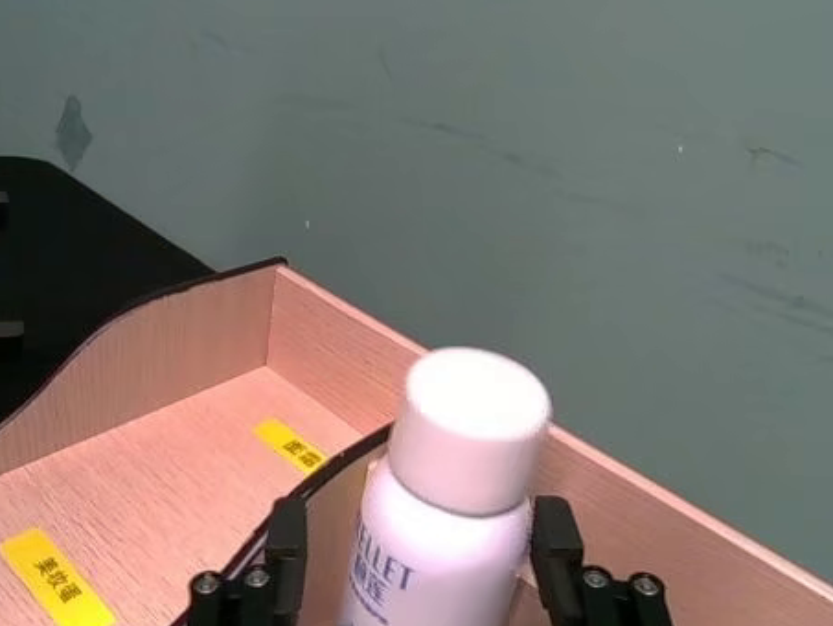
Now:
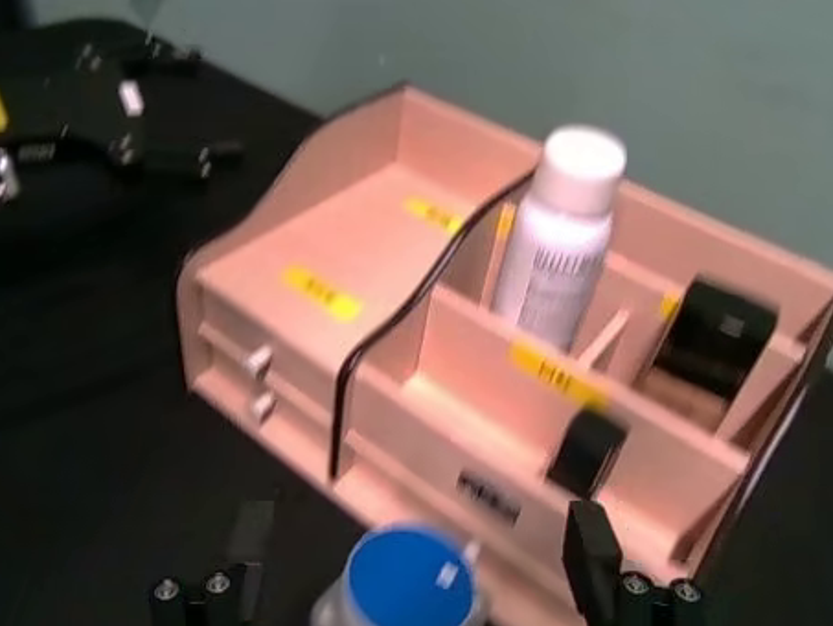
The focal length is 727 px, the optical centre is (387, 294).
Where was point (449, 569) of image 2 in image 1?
out of view
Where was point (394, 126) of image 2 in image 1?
[261, 315]
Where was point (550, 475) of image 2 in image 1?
out of view
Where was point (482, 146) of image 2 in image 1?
[372, 355]
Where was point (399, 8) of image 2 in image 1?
[326, 168]
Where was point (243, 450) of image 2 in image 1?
out of view
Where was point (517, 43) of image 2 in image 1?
[459, 217]
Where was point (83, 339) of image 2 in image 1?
out of view
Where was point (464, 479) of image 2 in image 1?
out of view
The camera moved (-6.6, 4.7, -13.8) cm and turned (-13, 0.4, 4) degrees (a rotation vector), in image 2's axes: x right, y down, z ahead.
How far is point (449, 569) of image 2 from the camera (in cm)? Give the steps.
Same point in image 1: out of view, so can't triangulate
Depth by eye ≈ 29.5 cm
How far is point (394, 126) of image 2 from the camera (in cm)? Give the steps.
Same point in image 1: (261, 315)
Lens distortion: small
With the camera's turn undone = (261, 315) rotated by (13, -0.4, -4) degrees = (249, 157)
Shift in x = 249 − 394 = -145 px
Pixels from centre = 249 − 387 = -138 px
Depth = (focal length × move right − pixels from centre × move ahead) ÷ shift = (727 × (-6.6) − (-138) × (-13.8)) ÷ (-145) = (-4798.2 − 1904.4) ÷ (-145) = -6702.6 ÷ (-145) = 46.2 cm
